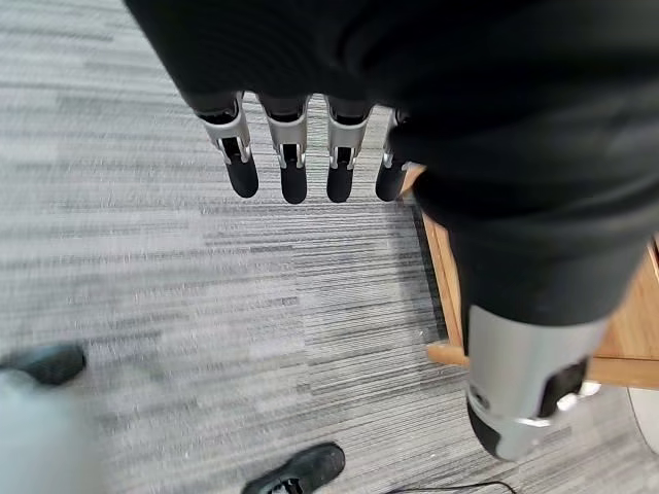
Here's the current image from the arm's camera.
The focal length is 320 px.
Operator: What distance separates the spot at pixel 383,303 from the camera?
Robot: About 0.67 m from the camera.
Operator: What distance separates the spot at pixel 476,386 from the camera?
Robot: About 0.13 m from the camera.
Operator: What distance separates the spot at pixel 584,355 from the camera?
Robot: About 0.10 m from the camera.
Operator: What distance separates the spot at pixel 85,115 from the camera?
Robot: About 0.58 m from the camera.
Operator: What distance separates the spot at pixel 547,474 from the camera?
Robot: About 0.70 m from the camera.
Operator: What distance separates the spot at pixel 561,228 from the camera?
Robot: About 0.07 m from the camera.
